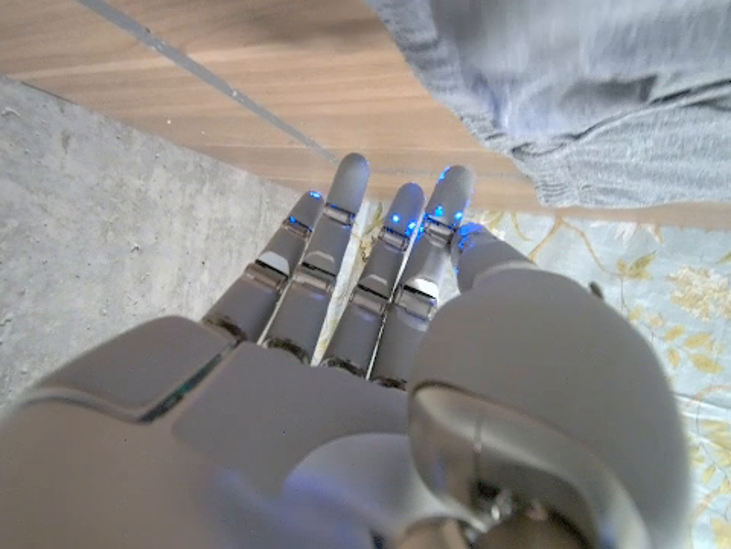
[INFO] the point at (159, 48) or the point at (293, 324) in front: the point at (293, 324)
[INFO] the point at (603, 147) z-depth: 0.24m
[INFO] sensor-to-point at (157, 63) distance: 0.24m
